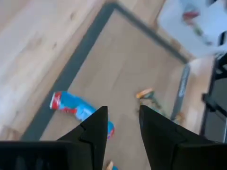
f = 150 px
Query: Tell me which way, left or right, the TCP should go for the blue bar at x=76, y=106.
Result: left
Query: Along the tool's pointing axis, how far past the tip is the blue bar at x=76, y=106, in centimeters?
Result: 13.8
